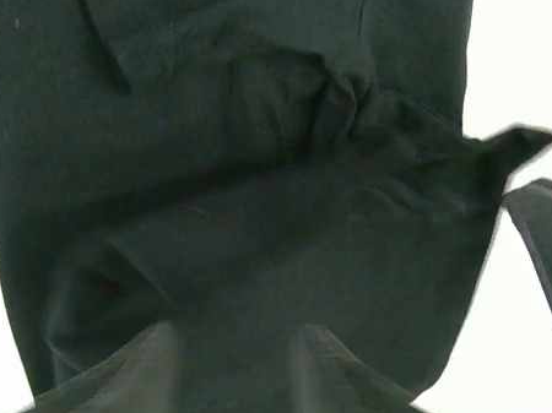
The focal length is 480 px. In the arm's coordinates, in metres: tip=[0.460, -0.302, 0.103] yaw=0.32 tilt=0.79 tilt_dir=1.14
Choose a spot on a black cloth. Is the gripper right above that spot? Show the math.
Black cloth: pixel (236, 157)
Spot straight below the gripper: (159, 283)
Offset right in the picture: about 0.043 m
Offset up in the picture: about 0.047 m
Picture right, in the arm's axes = (cos(yaw), sin(yaw)) = (cos(0.32), sin(0.32)) = (0.949, 0.315)
Picture up, in the arm's axes = (-sin(yaw), cos(yaw)) = (-0.315, 0.949)
Move = offset right * picture right + offset up * picture up = 0.043 * (0.949, 0.315) + 0.047 * (-0.315, 0.949) = (0.026, 0.058) m
Goal = tip + move = (0.460, -0.302) + (0.026, 0.058) = (0.486, -0.244) m
Length of the move = sqrt(0.026^2 + 0.058^2) = 0.064 m
Lined up (within 0.02 m)? 0.064 >= 0.02, so no
